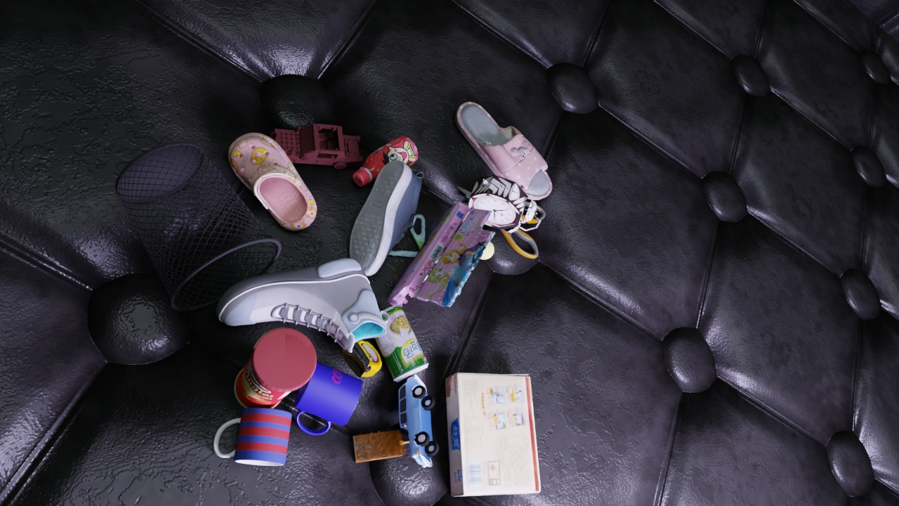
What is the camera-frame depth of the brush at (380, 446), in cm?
108.7
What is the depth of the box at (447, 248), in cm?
117.3
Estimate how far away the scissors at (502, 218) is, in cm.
135.0
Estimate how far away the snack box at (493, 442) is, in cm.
114.9
